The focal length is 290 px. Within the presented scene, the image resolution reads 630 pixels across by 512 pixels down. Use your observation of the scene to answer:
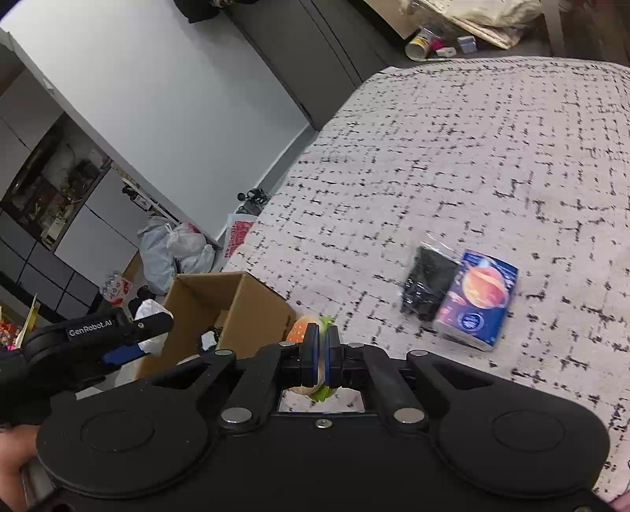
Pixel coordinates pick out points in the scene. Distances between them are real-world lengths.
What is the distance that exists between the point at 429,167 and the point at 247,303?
0.889ft

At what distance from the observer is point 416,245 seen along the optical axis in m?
0.296

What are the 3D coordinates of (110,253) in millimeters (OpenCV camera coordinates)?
(-1742, -43, 1942)

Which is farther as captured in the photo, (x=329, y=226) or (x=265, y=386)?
(x=329, y=226)

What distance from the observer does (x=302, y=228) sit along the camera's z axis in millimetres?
429

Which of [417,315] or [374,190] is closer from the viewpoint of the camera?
[417,315]

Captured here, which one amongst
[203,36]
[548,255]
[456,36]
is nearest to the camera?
[548,255]

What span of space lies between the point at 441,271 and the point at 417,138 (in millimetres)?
246

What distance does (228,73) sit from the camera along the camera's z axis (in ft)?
3.985

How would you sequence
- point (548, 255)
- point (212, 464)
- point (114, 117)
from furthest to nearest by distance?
point (114, 117) → point (548, 255) → point (212, 464)

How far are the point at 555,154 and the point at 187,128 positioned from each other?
4.503 feet

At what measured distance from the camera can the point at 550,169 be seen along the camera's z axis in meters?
0.237

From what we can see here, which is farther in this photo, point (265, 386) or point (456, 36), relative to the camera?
point (456, 36)

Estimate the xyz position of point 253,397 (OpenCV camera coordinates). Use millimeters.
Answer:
(-16, 33, 62)

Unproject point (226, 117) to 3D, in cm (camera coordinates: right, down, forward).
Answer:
(-48.1, -70.4, 128.2)

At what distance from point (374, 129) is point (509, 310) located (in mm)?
384

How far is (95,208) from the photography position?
5.827 ft

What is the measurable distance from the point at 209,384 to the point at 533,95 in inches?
20.12

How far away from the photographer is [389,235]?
325 mm

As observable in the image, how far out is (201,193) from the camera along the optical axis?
1296mm

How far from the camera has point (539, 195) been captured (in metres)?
0.234

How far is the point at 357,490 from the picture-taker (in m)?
0.037

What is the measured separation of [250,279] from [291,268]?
116 mm
